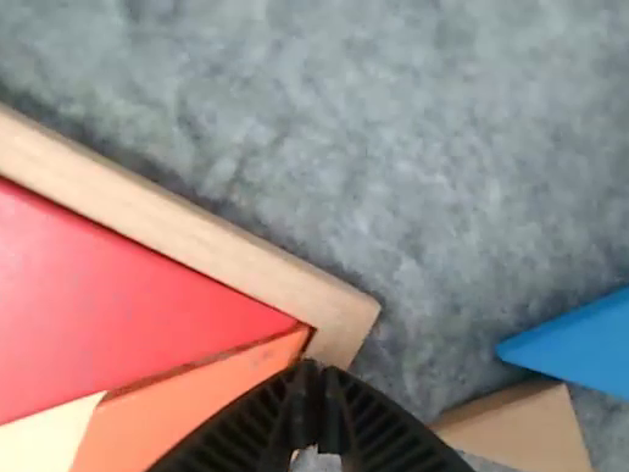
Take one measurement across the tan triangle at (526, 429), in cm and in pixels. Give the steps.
Physical span ≈ 2.3 cm
Opposite edges: (513, 468), (544, 381)
Apparent span = √((544 − 513)² + (468 − 381)²) = 92 px
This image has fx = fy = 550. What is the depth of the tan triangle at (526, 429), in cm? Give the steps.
Depth = focal length × physical span ÷ apparent span = 550 × 2.3 ÷ 92 = 13.8 cm
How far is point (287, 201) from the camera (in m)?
0.119
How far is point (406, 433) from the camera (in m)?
0.100
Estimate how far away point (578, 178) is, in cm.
12.1
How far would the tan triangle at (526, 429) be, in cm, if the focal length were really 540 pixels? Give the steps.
Depth = focal length × physical span ÷ apparent span = 540 × 2.3 ÷ 92 = 13.5 cm
